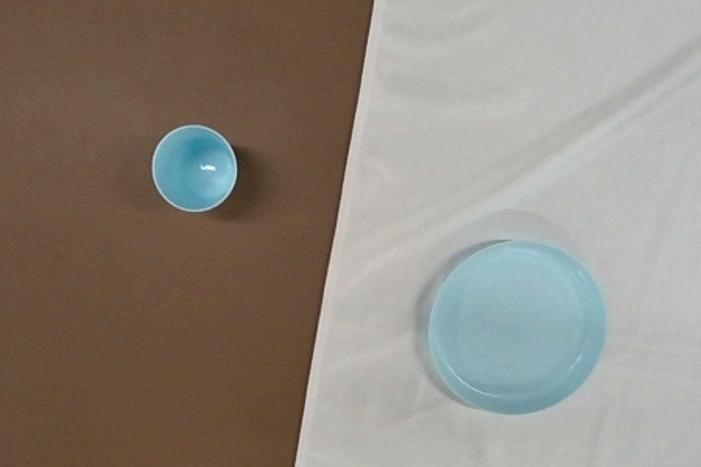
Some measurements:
I'm about to grab the blue plate. How wide is it?
Options: 18.5 centimetres | 6.0 centimetres | 12.7 centimetres | 8.8 centimetres
18.5 centimetres
